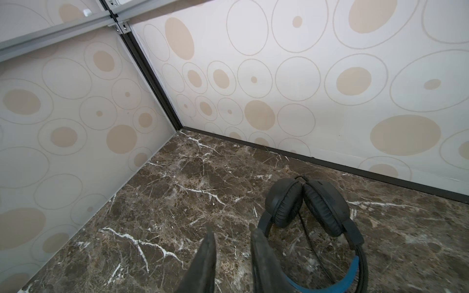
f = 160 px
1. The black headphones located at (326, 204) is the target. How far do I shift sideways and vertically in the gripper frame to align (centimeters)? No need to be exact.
You'd move 17cm right and 14cm down.
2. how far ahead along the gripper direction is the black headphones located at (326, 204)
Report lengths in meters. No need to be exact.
That'd be 0.16m.
